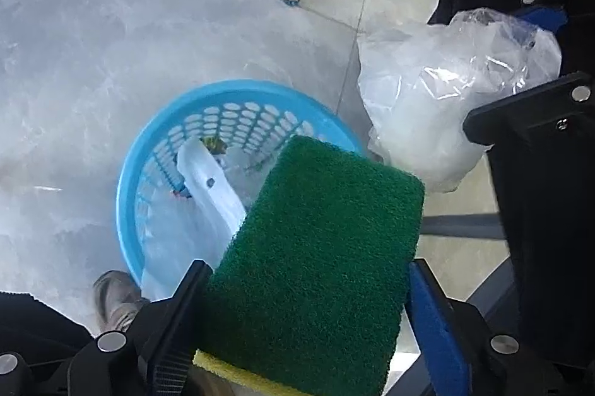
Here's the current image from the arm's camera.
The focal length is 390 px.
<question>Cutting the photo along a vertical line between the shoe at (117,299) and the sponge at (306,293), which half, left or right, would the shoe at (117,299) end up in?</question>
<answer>left</answer>
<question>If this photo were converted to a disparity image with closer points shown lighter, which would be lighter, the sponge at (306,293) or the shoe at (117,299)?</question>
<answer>the sponge</answer>
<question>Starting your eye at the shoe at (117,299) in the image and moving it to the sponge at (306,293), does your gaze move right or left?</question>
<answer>right</answer>
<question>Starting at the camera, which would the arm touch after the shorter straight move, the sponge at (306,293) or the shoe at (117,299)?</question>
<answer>the sponge</answer>
